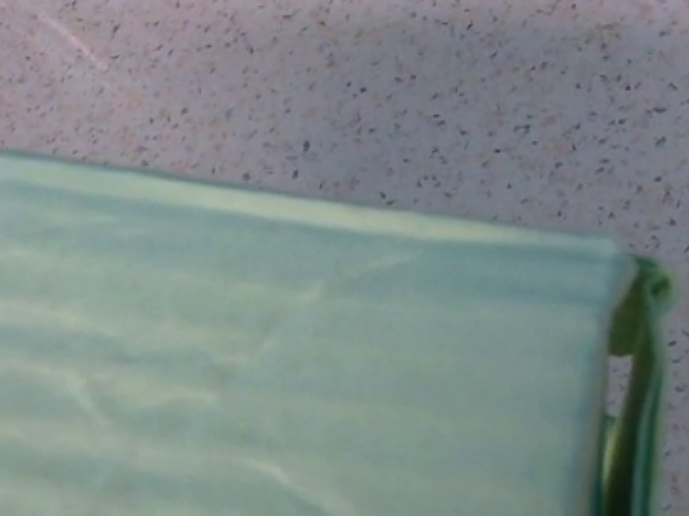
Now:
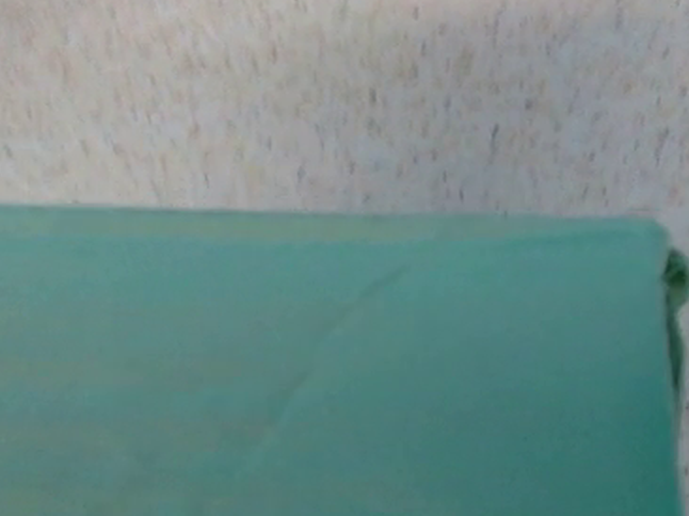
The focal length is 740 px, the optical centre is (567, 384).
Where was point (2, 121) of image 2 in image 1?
out of view
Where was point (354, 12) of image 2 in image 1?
out of view
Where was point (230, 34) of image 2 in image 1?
out of view
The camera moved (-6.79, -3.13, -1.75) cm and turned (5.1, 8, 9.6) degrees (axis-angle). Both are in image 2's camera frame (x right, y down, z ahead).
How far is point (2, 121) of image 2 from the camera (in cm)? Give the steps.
In image 1: out of view, so can't triangulate
Depth by eye ≈ 36.5 cm
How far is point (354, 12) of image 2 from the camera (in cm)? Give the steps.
In image 1: out of view, so can't triangulate
Depth by eye ≈ 33.7 cm
